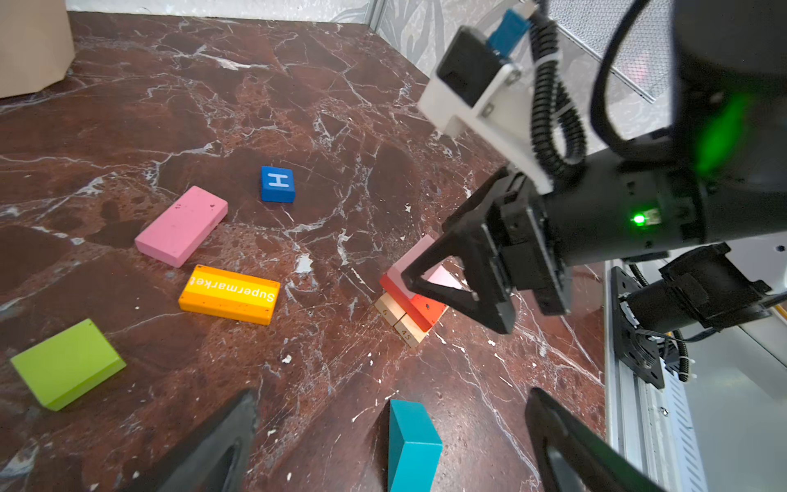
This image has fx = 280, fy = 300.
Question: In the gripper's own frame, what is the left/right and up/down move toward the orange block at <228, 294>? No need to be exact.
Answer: Left: 115 mm, down: 30 mm

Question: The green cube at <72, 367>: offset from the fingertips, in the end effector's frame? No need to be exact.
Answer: Left: 166 mm, down: 31 mm, forward: 43 mm

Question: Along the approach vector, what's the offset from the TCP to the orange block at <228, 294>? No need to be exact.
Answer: 101 mm

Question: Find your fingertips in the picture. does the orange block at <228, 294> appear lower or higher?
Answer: Higher

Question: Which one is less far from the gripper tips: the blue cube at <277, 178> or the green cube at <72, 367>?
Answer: The green cube

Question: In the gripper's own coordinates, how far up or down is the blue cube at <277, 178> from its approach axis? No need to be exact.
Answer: Up: 21 mm

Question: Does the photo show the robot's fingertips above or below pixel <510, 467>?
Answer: Above

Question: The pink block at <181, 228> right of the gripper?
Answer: No

